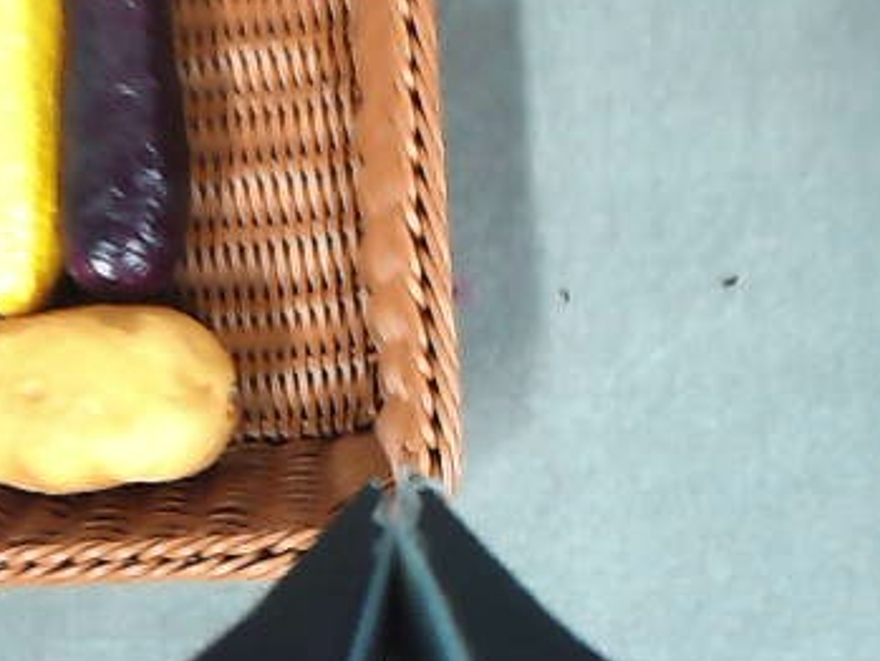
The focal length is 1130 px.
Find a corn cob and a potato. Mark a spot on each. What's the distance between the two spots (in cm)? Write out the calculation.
Corn cob: pixel (3, 104), depth ≈ 34.3 cm
Potato: pixel (92, 397), depth ≈ 32.3 cm
Gap in the image plane ≈ 9.2 cm
Depth gap = 34.3 - 32.3 = 2.0 cm
Distance = √(gap in the image plane² + depth gap²) = √(9.2² + 2.0²) = 9.4 cm
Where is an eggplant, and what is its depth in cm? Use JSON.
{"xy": [112, 66], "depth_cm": 34.7}
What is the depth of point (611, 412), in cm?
37.0
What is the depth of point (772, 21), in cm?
36.6
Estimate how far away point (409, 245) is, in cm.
31.6
